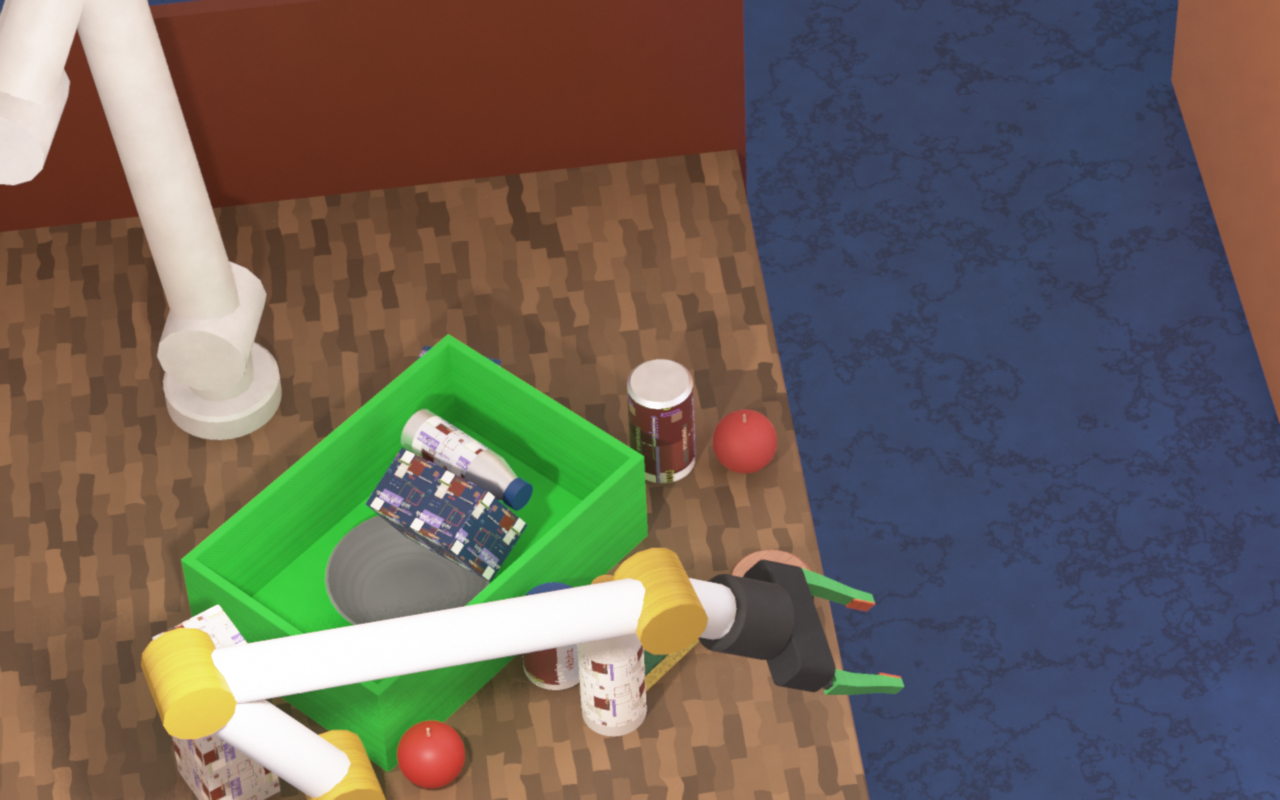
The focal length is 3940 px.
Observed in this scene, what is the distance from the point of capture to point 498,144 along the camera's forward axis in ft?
13.969

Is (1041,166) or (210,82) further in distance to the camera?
(1041,166)

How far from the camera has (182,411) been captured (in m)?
4.033

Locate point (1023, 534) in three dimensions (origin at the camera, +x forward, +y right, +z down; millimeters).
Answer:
(4805, 467, 164)

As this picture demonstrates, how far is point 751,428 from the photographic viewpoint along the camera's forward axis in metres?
3.957

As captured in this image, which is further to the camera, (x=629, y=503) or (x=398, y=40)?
(x=398, y=40)

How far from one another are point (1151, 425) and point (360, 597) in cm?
138.3

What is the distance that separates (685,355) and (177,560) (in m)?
0.574

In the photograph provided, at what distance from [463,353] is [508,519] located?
0.212m

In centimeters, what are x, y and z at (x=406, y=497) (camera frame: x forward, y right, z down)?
(384.0, -22.7, 9.5)

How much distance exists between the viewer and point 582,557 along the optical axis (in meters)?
3.857

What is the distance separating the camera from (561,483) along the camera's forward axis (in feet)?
13.064

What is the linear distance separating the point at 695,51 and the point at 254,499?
0.731 meters

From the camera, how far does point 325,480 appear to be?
3907 millimetres

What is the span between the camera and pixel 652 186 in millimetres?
4275

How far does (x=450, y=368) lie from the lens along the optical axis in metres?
3.992
